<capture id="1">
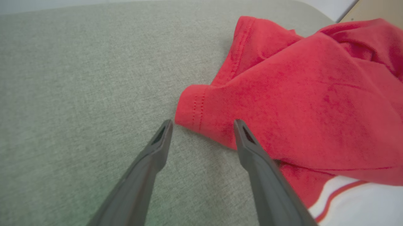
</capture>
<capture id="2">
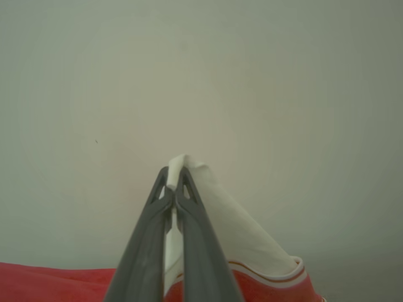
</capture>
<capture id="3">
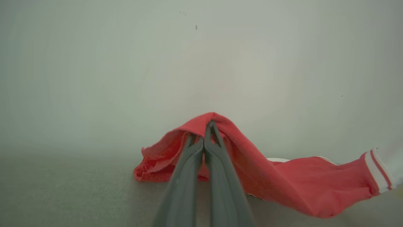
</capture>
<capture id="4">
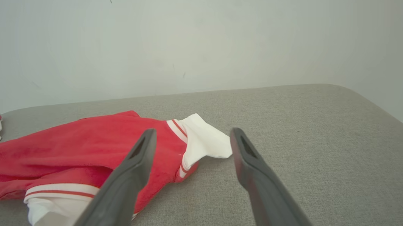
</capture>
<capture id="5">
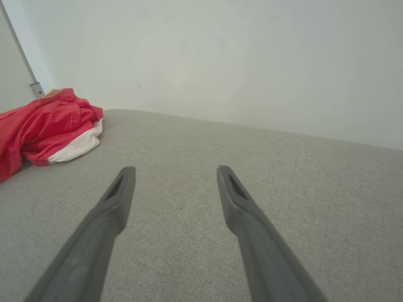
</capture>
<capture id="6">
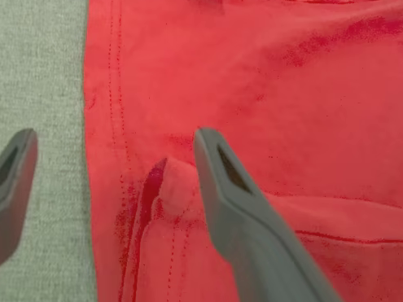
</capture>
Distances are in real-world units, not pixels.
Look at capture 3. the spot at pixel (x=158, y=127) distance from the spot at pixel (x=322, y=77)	500 millimetres
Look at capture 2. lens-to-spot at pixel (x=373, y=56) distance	336 millimetres
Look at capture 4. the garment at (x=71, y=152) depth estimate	258 millimetres
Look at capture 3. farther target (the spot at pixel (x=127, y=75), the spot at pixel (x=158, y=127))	the spot at pixel (x=158, y=127)
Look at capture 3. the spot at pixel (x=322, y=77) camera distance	458 millimetres
